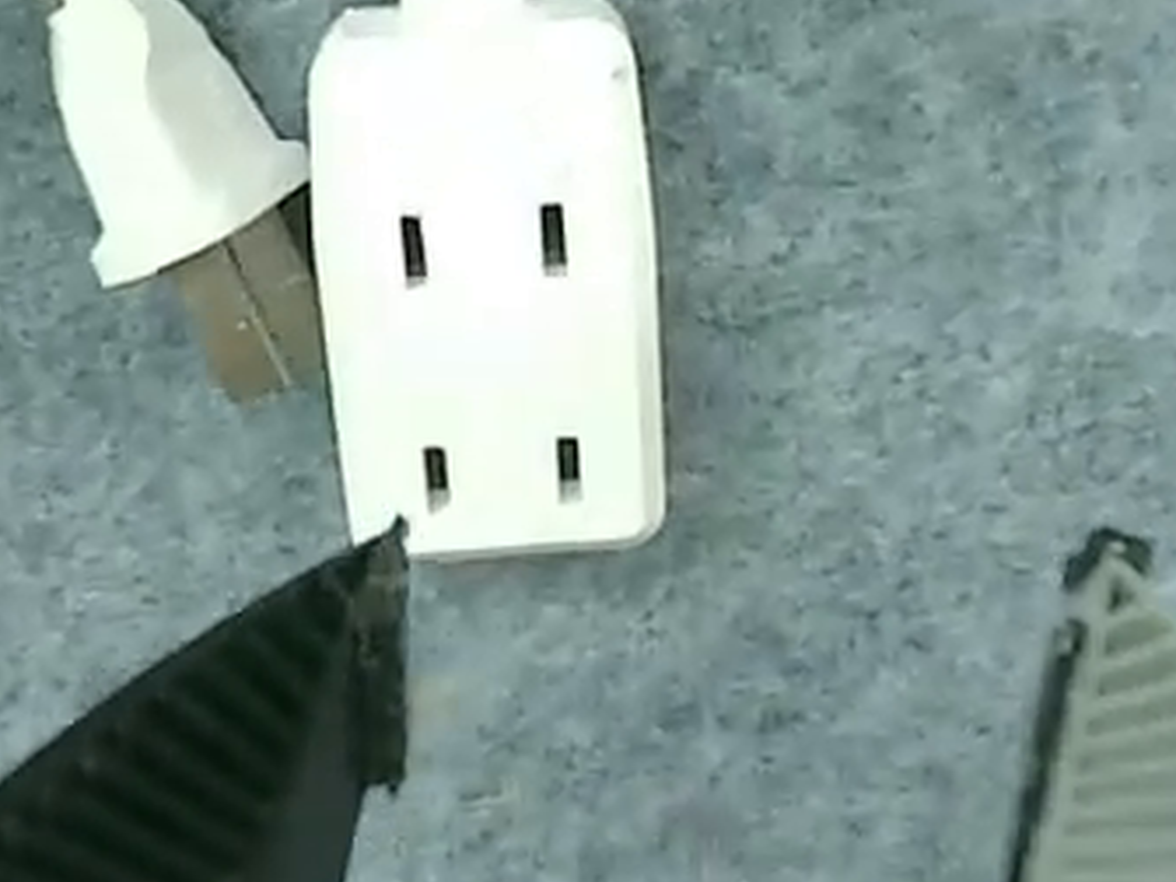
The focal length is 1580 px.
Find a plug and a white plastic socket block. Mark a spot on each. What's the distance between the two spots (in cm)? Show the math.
Plug: pixel (180, 159), depth ≈ 13.3 cm
White plastic socket block: pixel (477, 106), depth ≈ 13.0 cm
Gap in the image plane ≈ 2.5 cm
Depth gap = 13.3 − 13.0 = 0.3 cm
Straight-line distance = √(gap in the image plane² + depth gap²) = √(2.5² + 0.3²) = 2.5 cm
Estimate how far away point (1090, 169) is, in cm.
14.8
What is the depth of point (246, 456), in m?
0.166
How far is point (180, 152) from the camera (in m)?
0.133
